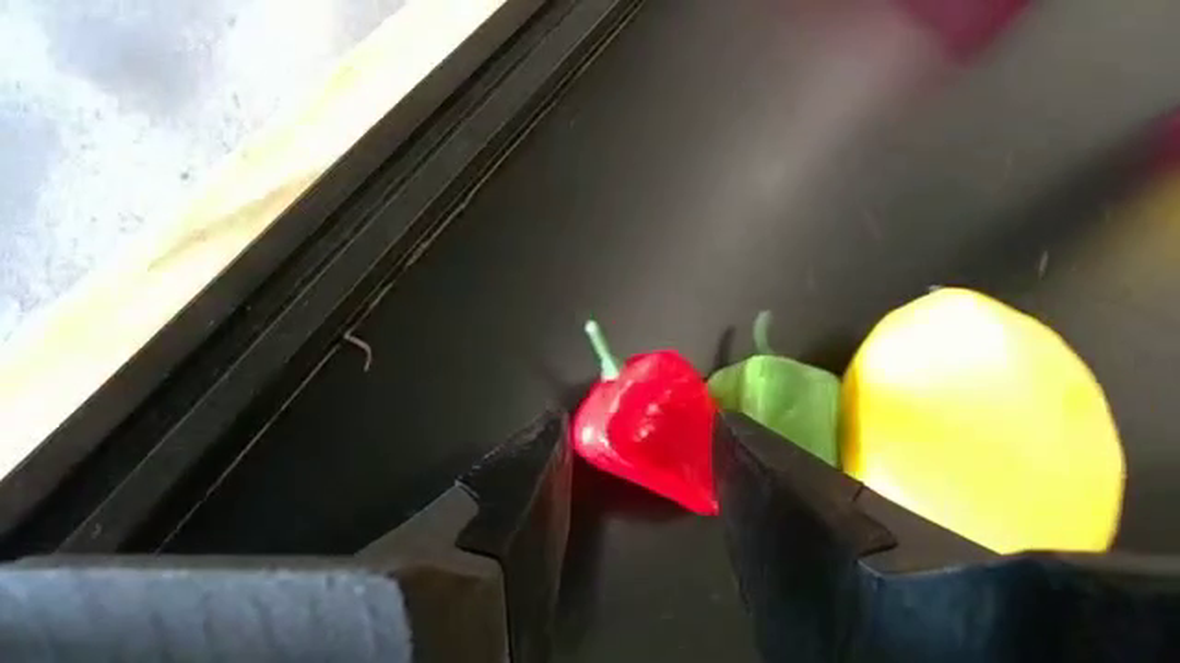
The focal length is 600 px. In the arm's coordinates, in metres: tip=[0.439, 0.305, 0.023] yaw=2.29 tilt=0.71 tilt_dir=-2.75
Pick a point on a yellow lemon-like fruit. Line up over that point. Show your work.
Yellow lemon-like fruit: at (978, 422)
Going straight down, the gripper lands at: (641, 443)
Offset right in the image ≈ 0.069 m
Offset up in the image ≈ 0.005 m
Image right, in the arm's axes = (cos(yaw), sin(yaw)) = (cos(2.29), sin(2.29)) = (-0.659, 0.752)
Image up, in the arm's axes = (-sin(yaw), cos(yaw)) = (-0.752, -0.659)
Move = offset right × image right + offset up × image up = 0.069 × (-0.659, 0.752) + 0.005 × (-0.752, -0.659) = (-0.049, 0.049) m
Target = tip + move = (0.439, 0.305) + (-0.049, 0.049) = (0.390, 0.354) m
Distance to move = √((-0.049)² + 0.049²) = 0.069 m
Lined up before the move (within 0.02 m)? 0.069 ≥ 0.02, so no
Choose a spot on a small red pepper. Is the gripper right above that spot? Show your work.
Small red pepper: at (646, 413)
Going straight down, the gripper lands at: (641, 443)
Offset right in the image ≈ 0.001 m
Offset up in the image ≈ 0.006 m
Image right, in the arm's axes = (cos(yaw), sin(yaw)) = (cos(2.29), sin(2.29)) = (-0.659, 0.752)
Image up, in the arm's axes = (-sin(yaw), cos(yaw)) = (-0.752, -0.659)
Move = offset right × image right + offset up × image up = 0.001 × (-0.659, 0.752) + 0.006 × (-0.752, -0.659) = (-0.005, -0.003) m
Target = tip + move = (0.439, 0.305) + (-0.005, -0.003) = (0.434, 0.302) m
Distance to move = √((-0.005)² + (-0.003)²) = 0.006 m
Lined up (within 0.02 m)? 0.006 < 0.02, so yes
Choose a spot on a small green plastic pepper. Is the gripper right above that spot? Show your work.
Small green plastic pepper: at (784, 393)
Going straight down, the gripper lands at: (641, 443)
Offset right in the image ≈ 0.033 m
Offset up in the image ≈ 0.011 m
Image right, in the arm's axes = (cos(yaw), sin(yaw)) = (cos(2.29), sin(2.29)) = (-0.659, 0.752)
Image up, in the arm's axes = (-sin(yaw), cos(yaw)) = (-0.752, -0.659)
Move = offset right × image right + offset up × image up = 0.033 × (-0.659, 0.752) + 0.011 × (-0.752, -0.659) = (-0.030, 0.018) m
Target = tip + move = (0.439, 0.305) + (-0.030, 0.018) = (0.409, 0.323) m
Distance to move = √((-0.030)² + 0.018²) = 0.035 m
Lined up (within 0.02 m)? 0.035 ≥ 0.02, so no
